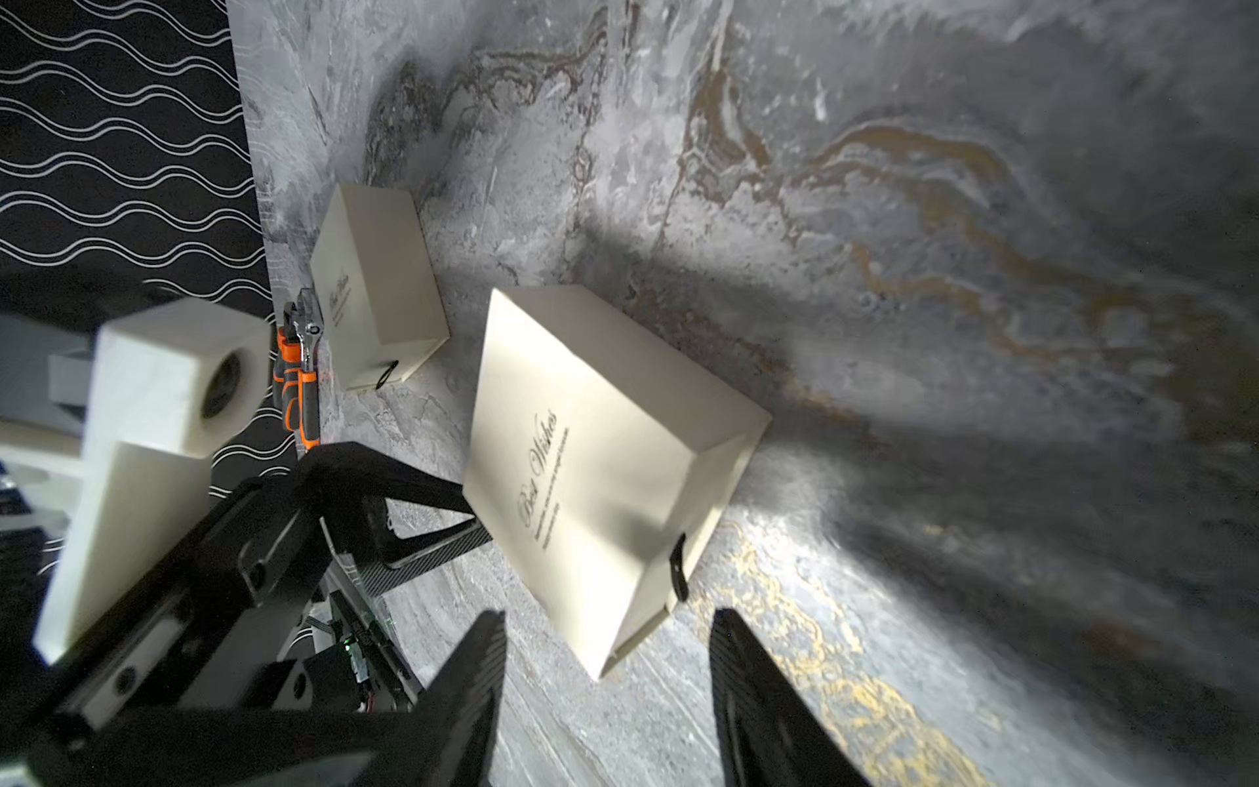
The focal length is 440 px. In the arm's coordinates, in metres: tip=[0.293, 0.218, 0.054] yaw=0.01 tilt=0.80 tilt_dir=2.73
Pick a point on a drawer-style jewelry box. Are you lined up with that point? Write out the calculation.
Drawer-style jewelry box: at (599, 462)
Going straight down, the gripper lands at: (688, 577)
Offset right in the image ≈ -0.015 m
Offset up in the image ≈ 0.030 m
Image right, in the arm's axes = (cos(yaw), sin(yaw)) = (cos(0.01), sin(0.01)) = (1.000, 0.010)
Image up, in the arm's axes = (-sin(yaw), cos(yaw)) = (-0.010, 1.000)
Move = offset right × image right + offset up × image up = -0.015 × (1.000, 0.010) + 0.030 × (-0.010, 1.000) = (-0.015, 0.030) m
New position = tip + move = (0.293, 0.218) + (-0.015, 0.030) = (0.278, 0.248) m
Length of the move = √((-0.015)² + 0.030²) = 0.034 m
Lined up (within 0.02 m)? 0.034 ≥ 0.02, so no
